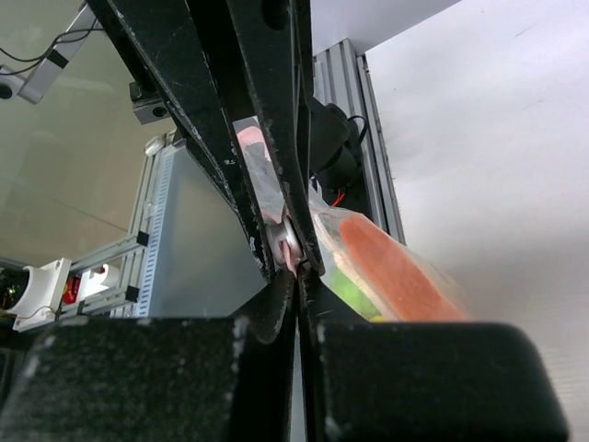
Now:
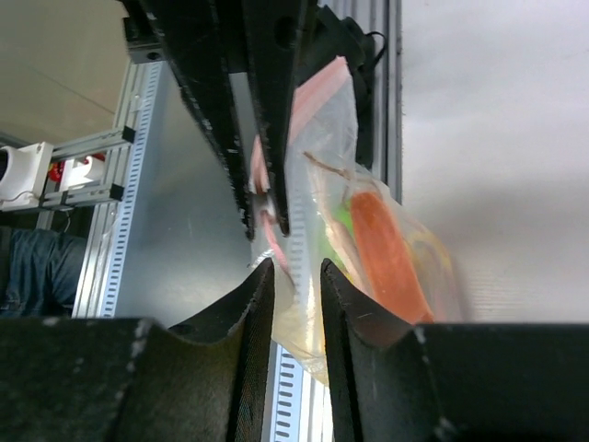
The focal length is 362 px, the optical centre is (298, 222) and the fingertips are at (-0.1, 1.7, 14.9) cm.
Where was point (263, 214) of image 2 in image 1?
[282, 244]
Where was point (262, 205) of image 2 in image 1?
[279, 235]
